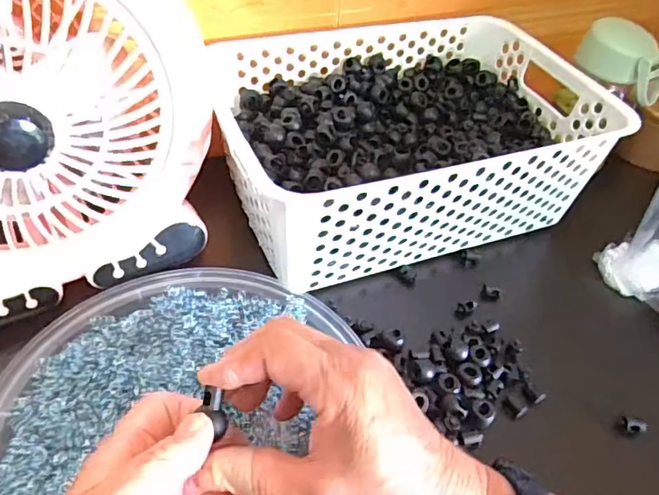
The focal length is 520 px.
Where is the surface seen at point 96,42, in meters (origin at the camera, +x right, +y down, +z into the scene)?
(-0.143, -0.126, 0.322)

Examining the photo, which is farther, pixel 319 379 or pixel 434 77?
pixel 434 77

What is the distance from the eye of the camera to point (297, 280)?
0.38 meters

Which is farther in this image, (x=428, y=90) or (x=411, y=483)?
(x=428, y=90)

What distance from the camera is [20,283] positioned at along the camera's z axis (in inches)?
13.76

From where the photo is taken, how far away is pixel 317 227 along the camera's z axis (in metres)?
0.34

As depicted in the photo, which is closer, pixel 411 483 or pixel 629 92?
pixel 411 483

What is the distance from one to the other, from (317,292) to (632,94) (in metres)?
0.34

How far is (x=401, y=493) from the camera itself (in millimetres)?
212

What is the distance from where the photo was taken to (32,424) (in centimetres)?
30.4

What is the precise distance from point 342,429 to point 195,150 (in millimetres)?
234

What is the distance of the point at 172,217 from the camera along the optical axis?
1.286 feet

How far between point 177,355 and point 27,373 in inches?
3.58

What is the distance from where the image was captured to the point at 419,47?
1.692 ft

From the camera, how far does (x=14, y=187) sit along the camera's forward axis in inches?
12.23

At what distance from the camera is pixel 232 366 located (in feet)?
0.77

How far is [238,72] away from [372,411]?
342mm

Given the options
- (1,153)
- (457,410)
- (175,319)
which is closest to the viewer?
(1,153)

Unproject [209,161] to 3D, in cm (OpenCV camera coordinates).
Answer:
(-9.7, -7.0, 42.5)

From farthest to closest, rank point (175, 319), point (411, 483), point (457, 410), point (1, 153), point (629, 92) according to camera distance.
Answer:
point (629, 92) → point (175, 319) → point (457, 410) → point (1, 153) → point (411, 483)

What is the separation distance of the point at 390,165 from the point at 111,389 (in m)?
0.25

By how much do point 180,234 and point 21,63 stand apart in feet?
0.49

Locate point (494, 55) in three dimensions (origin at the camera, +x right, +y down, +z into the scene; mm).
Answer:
(166, -193, 527)
